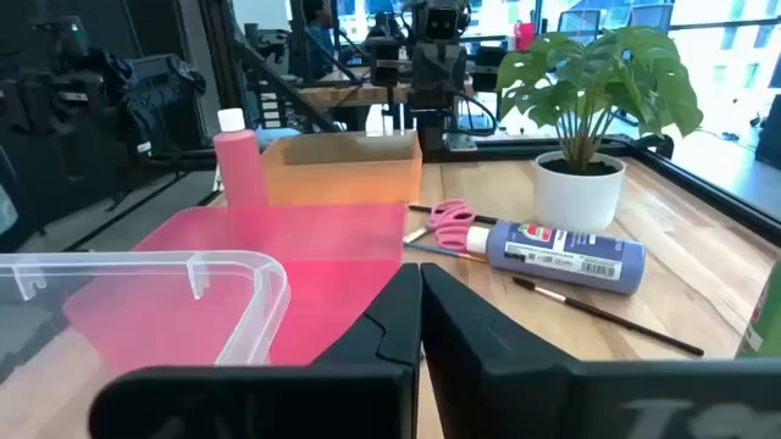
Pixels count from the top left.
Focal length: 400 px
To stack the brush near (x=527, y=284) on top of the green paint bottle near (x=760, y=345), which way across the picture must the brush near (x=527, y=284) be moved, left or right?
Right
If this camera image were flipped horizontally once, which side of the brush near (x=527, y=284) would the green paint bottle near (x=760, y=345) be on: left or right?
Left
